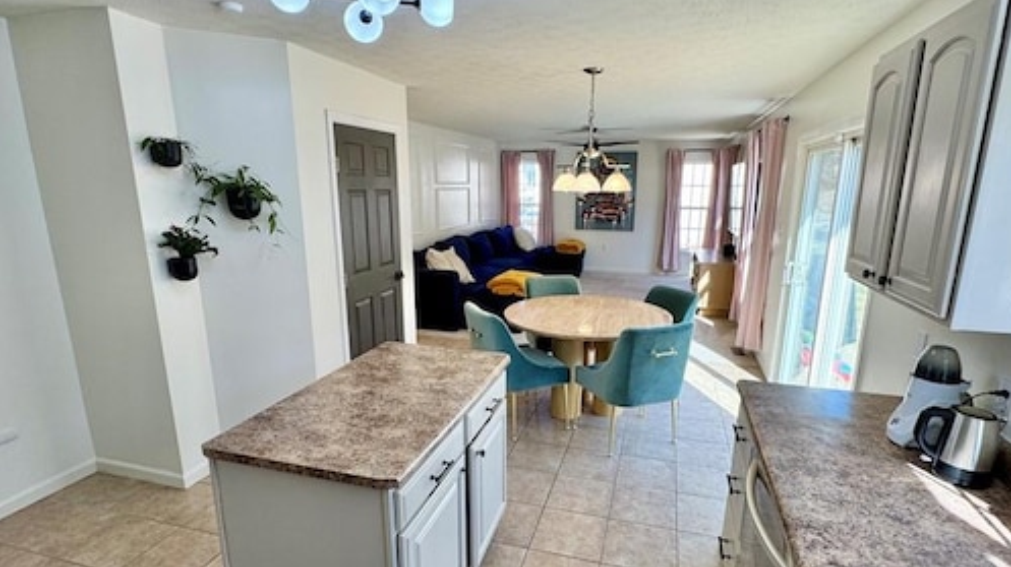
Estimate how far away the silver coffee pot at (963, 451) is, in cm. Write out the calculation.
Opposite edges: (914, 439), (1001, 439)
Real size: about 22.3 cm
Apparent size = 1001 - 914 = 87 px
Focal length: about 510 px
Depth = focal length * real size / apparent size = 510 * 22.3 / 87 = 130.7 cm
